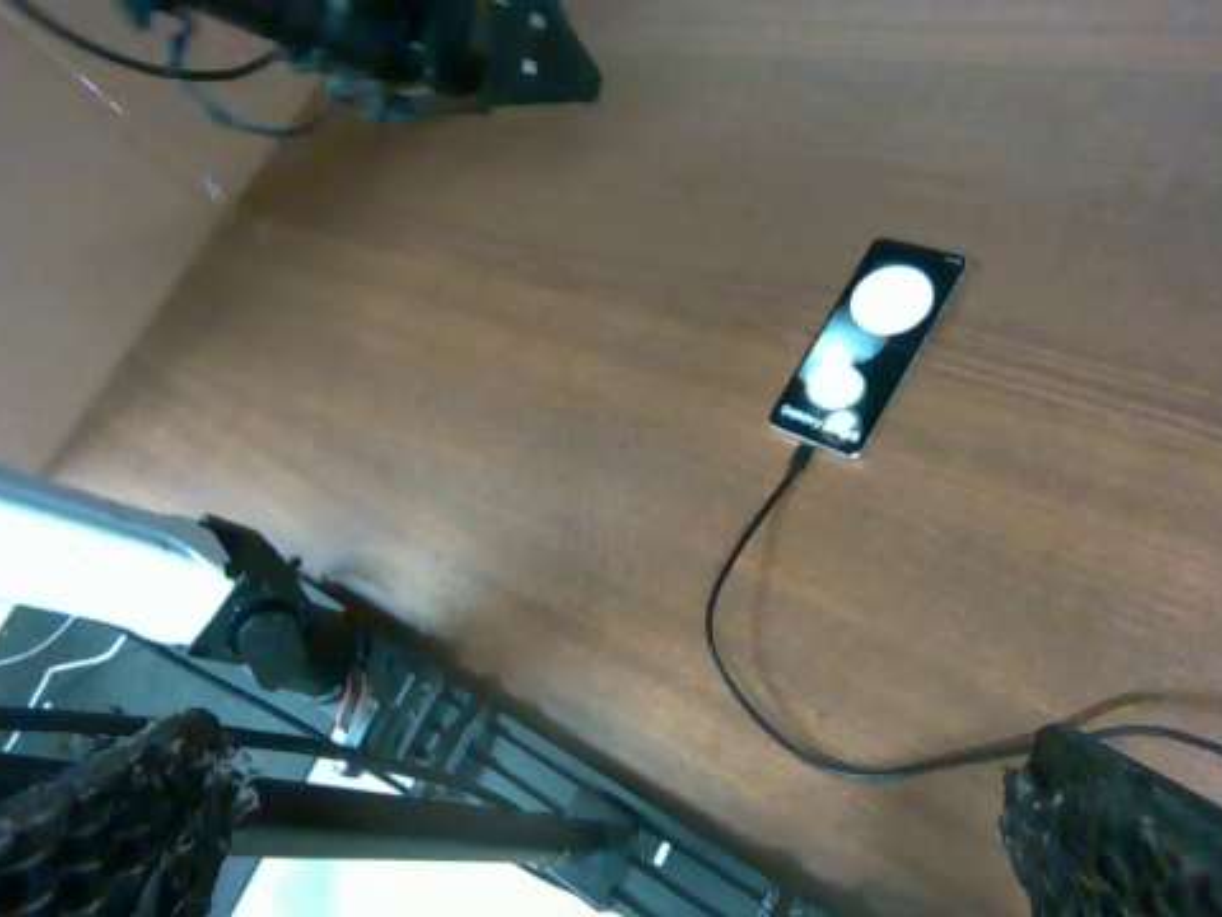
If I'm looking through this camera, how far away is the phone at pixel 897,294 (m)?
Roughly 0.585 meters from the viewpoint.
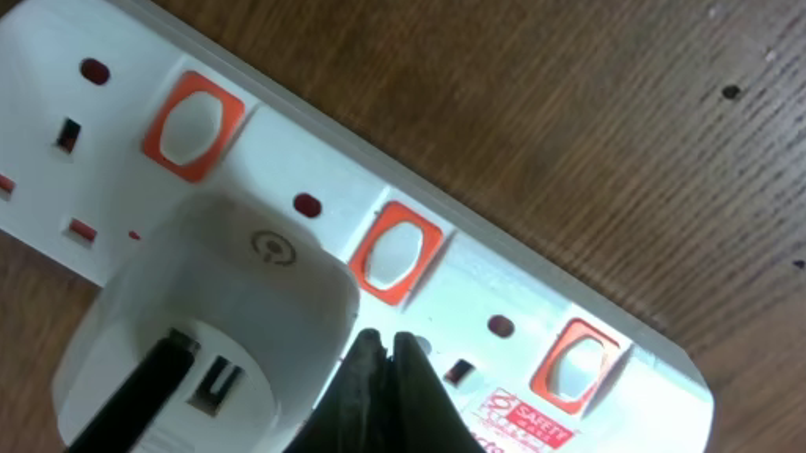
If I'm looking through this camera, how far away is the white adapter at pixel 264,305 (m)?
Roughly 0.099 meters from the viewpoint.
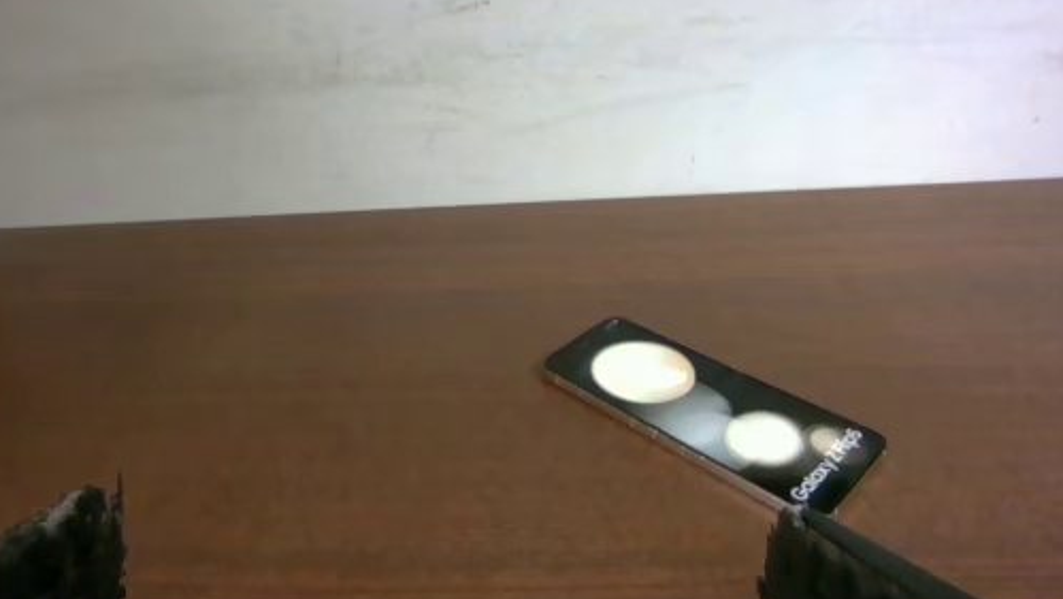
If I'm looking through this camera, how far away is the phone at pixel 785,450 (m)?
Roughly 0.334 meters from the viewpoint.
